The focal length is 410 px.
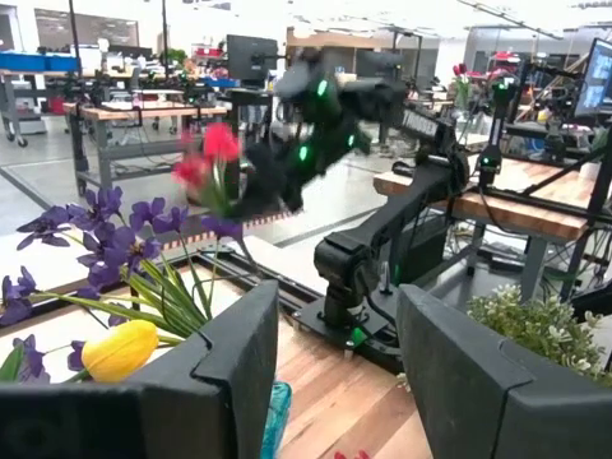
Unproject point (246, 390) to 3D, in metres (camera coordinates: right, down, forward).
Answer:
(-0.011, 0.029, 0.075)

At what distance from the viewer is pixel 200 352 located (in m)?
0.07

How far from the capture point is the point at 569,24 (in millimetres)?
4696

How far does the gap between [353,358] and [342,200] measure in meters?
3.26

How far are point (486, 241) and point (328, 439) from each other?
2.42 meters

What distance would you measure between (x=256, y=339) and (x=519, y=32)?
224.65 inches

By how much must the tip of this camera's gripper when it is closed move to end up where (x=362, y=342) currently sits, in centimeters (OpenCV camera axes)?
(7.6, 15.1, 51.5)

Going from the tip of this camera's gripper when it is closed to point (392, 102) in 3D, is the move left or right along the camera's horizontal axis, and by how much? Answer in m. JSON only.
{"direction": "right", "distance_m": 0.104}

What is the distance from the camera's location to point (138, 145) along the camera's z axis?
3.38 meters

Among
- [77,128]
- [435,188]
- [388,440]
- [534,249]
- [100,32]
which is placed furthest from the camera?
[100,32]

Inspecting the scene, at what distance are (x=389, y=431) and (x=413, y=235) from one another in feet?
5.27

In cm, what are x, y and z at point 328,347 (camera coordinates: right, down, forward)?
(3.5, 18.4, 64.5)

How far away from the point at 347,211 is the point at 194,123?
5.004 ft

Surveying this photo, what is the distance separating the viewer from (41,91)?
16.095 ft

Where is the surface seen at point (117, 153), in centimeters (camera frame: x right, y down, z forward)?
(-151.0, -61.0, 330.9)

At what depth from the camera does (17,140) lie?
16.178 ft

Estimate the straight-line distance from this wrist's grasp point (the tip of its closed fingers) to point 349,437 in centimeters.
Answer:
44.0

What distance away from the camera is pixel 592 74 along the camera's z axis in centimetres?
241.2

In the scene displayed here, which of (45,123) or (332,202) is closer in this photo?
(332,202)

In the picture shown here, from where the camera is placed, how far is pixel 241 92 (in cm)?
346.0

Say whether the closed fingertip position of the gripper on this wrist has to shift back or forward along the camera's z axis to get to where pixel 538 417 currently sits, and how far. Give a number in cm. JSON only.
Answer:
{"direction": "back", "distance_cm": 5.5}

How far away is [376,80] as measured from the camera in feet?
1.76

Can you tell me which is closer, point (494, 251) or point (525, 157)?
point (525, 157)

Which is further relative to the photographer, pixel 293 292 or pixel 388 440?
pixel 293 292

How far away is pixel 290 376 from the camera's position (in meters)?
0.58

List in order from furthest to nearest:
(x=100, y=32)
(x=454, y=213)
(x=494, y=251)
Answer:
(x=100, y=32), (x=494, y=251), (x=454, y=213)

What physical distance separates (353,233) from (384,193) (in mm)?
1048
